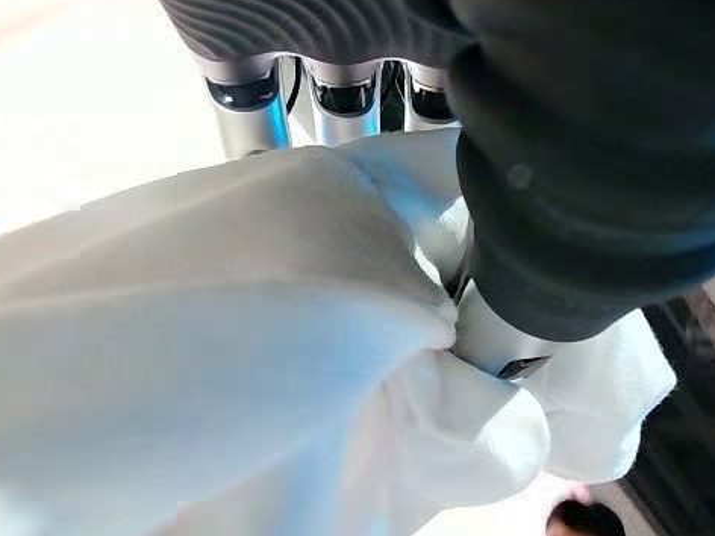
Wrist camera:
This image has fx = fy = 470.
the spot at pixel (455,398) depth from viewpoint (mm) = 93
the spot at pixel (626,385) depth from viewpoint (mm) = 105
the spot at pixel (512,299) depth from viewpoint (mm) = 83
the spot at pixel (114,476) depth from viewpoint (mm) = 75
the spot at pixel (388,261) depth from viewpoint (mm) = 88
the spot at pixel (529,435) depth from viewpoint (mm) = 90
